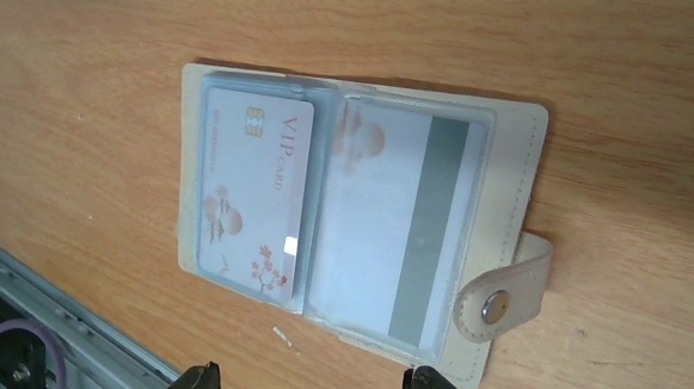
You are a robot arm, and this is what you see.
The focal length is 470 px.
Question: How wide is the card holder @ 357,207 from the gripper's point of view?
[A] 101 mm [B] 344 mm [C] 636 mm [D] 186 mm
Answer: [A]

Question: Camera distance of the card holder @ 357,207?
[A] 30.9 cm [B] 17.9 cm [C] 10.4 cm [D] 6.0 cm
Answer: [B]

